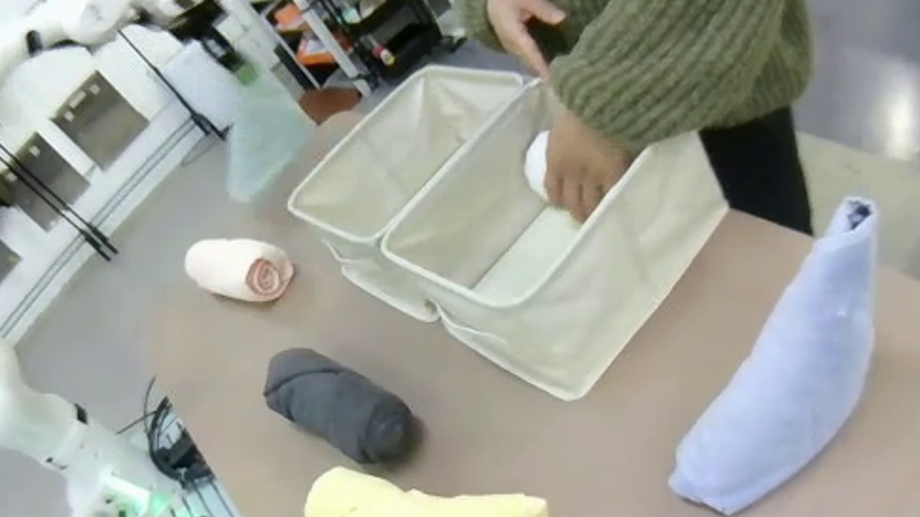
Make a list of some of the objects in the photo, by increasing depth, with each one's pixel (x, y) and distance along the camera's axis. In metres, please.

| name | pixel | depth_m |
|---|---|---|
| light blue rolled towel | [805, 374] | 0.406 |
| beige fabric storage bin | [549, 298] | 0.543 |
| dark gray rolled towel | [320, 394] | 0.712 |
| beige fabric storage bin | [351, 199] | 0.905 |

